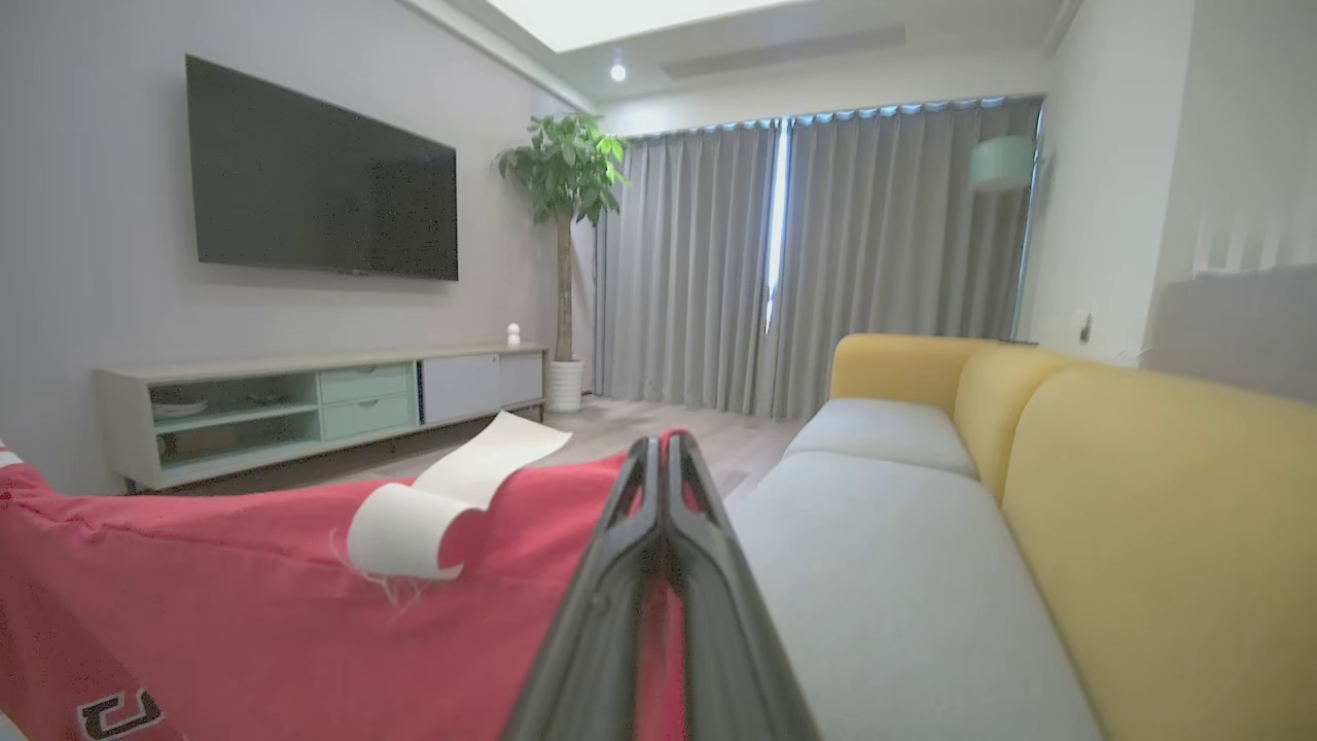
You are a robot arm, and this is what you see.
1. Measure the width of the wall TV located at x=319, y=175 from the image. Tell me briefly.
Somewhere near 0.71 metres.
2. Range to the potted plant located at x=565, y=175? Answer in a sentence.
It's roughly 3.15 metres from the lens.
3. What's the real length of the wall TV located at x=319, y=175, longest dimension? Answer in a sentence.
I'd put the wall TV located at x=319, y=175 at 1.18 metres.
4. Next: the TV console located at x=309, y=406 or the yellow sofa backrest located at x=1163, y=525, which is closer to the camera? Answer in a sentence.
The yellow sofa backrest is closer.
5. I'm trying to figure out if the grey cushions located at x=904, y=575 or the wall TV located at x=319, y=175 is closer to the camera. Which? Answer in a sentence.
The grey cushions are closest.
